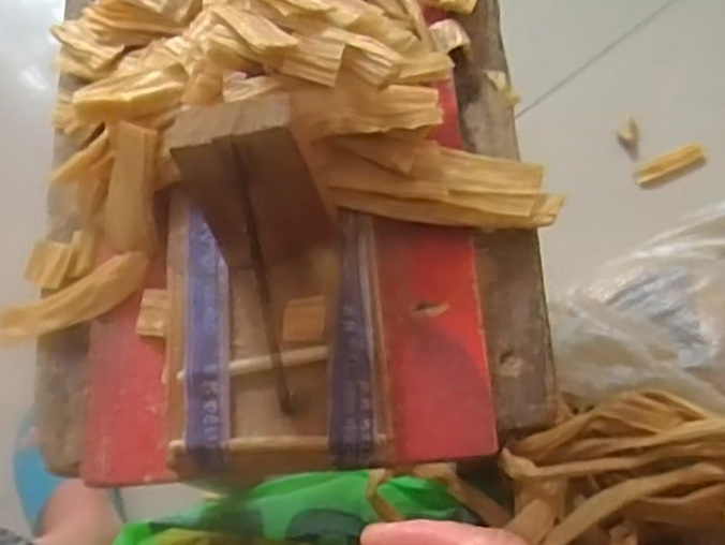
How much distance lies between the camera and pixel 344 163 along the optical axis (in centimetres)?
31.4

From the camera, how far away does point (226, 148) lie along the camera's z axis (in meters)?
0.260

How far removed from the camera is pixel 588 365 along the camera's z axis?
1.886 feet

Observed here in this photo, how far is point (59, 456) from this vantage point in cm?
32.4

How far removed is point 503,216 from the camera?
0.332 meters

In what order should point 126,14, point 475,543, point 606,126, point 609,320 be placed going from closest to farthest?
1. point 475,543
2. point 126,14
3. point 609,320
4. point 606,126

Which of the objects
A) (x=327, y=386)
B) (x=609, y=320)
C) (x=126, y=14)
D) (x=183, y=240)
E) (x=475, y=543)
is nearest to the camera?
(x=475, y=543)

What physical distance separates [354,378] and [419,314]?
1.88 inches

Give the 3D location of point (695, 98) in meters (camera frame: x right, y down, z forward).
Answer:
(0.379, -0.198, 0.870)

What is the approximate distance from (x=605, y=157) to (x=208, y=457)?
66.1cm

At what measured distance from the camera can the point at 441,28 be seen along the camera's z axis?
373mm

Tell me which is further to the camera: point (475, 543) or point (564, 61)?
point (564, 61)

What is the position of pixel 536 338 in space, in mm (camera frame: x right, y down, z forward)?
(75, 29, 331)

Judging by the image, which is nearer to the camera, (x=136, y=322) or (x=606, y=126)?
(x=136, y=322)

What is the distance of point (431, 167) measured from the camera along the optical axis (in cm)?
32.1

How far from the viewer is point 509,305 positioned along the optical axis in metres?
0.334

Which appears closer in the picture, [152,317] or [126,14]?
[152,317]

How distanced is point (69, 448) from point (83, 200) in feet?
0.365

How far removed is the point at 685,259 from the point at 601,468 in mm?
194

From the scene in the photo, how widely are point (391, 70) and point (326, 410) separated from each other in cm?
13.3

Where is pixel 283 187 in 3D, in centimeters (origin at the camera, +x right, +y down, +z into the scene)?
(-2.9, -3.1, 27.9)

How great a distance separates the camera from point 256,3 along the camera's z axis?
0.316 meters

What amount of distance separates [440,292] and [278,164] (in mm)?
97
